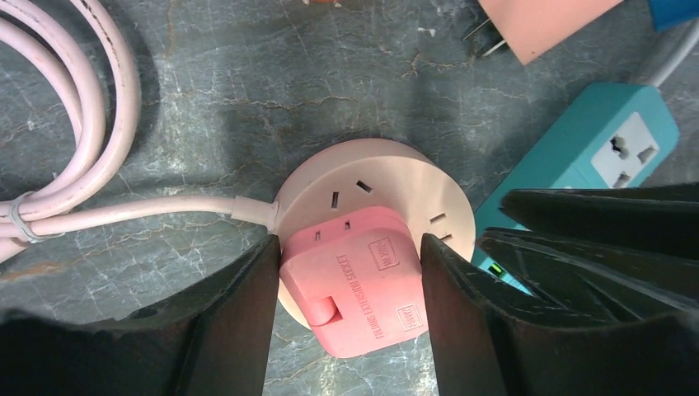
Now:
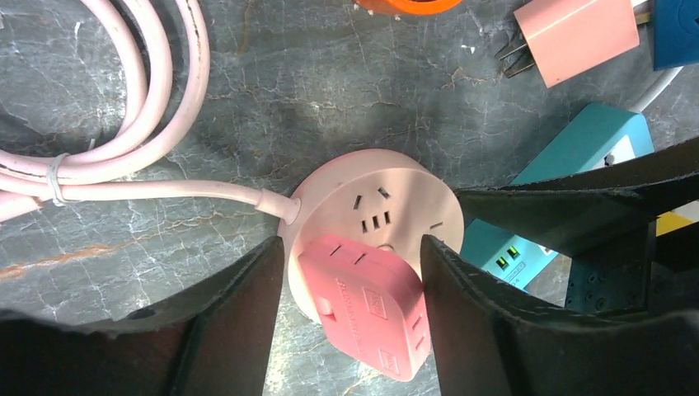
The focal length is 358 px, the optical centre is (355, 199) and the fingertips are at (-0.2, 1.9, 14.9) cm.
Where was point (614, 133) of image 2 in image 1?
[619, 110]
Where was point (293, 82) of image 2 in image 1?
[231, 82]
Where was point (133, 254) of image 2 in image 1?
[83, 271]
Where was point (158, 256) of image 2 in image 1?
[110, 273]
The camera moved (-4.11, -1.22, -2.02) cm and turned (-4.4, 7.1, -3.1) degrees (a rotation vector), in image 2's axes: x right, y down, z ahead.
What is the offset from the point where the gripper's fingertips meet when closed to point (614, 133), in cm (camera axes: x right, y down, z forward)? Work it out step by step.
In image 1: (619, 110)
Lens distortion: small
Corrected for the turn = (619, 110) rotated by (4.4, -7.1, 3.1) degrees = (565, 101)
Shift in x = 565 − 614 = -49 px
Pixels from centre = 565 − 355 = 210 px
Depth = (focal length × move right − pixels from centre × move ahead) / shift = (358 × (-4.11) − 210 × (-2.02)) / (-49) = (-1471.38 − (-424.2)) / (-49) = -1047.18 / (-49) = 21.4 cm
Right of the camera ≈ 15.7 cm
Down from the camera ≈ -4.0 cm
Offset = (right, down, depth) − fingertips = (15.7, -4.0, 21.4) − (-0.2, 1.9, 14.9) = (15.9, -5.9, 6.5) cm
Is that point where the fingertips would close? no
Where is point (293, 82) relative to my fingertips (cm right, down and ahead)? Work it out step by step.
In image 1: (231, 82)
Lens distortion: small
Corrected for the turn = (231, 82) rotated by (4.4, -7.1, 3.1) degrees = (182, 35)
Shift in x = 182 − 293 = -111 px
Pixels from centre = 182 − 355 = -173 px
Depth = (focal length × move right − pixels from centre × move ahead) / shift = (358 × (-4.11) − (-173) × (-2.02)) / (-111) = (-1471.38 − 349.46) / (-111) = -1820.84 / (-111) = 16.4 cm
Right of the camera = (x − centre x) × depth / focal length = (293 − 355) × 16.4 / 358 = -2.8 cm
Down from the camera = (y − centre y) × depth / focal length = (82 − 199) × 16.4 / 358 = -5.4 cm
Offset = (right, down, depth) − fingertips = (-2.8, -5.4, 16.4) − (-0.2, 1.9, 14.9) = (-2.6, -7.3, 1.5) cm
Is that point where the fingertips would close? no
